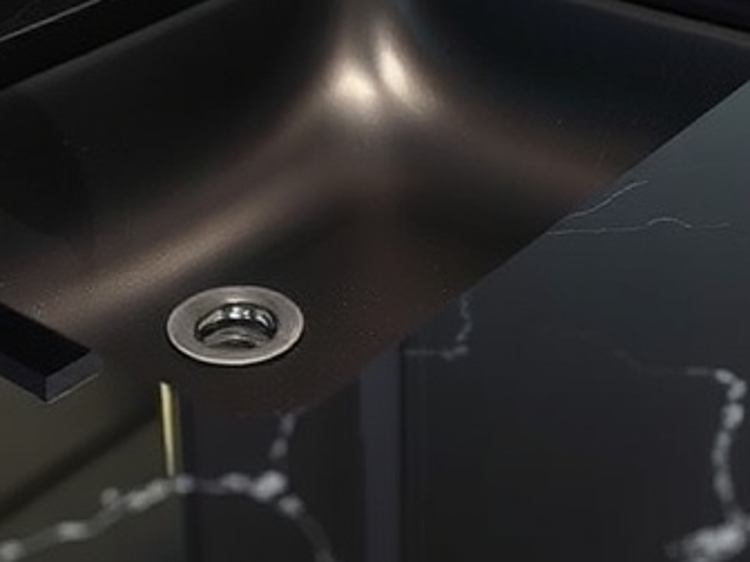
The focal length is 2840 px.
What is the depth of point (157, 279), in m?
1.215
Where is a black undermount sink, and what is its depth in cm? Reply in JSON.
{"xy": [277, 143], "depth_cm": 131.9}
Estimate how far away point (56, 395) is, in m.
0.984
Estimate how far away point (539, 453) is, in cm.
95.2
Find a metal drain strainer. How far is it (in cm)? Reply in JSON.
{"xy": [235, 326], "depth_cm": 116.6}
